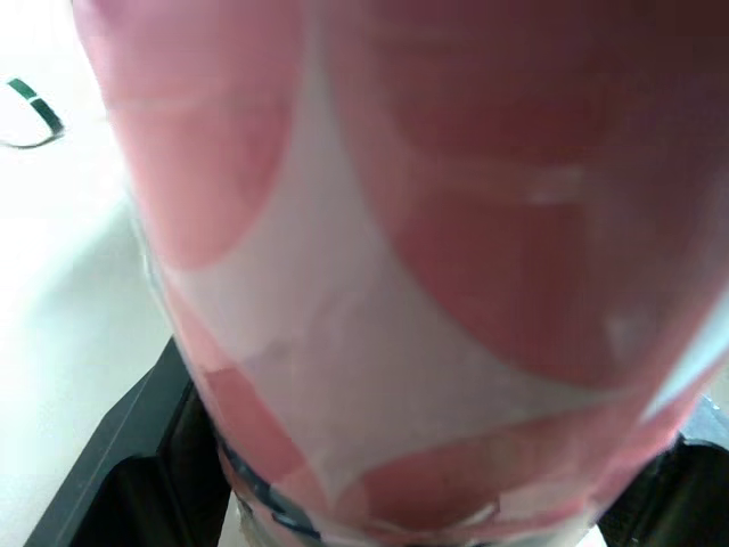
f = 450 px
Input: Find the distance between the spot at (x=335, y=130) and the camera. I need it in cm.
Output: 6.5 cm.
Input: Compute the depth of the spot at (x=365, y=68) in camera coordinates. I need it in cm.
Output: 6.2 cm.
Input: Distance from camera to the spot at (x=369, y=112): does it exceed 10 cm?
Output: No.
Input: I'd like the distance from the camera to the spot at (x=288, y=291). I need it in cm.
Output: 6.8 cm.
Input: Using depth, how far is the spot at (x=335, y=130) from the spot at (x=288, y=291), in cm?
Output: 2.5 cm.
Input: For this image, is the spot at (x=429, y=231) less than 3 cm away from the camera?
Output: No.
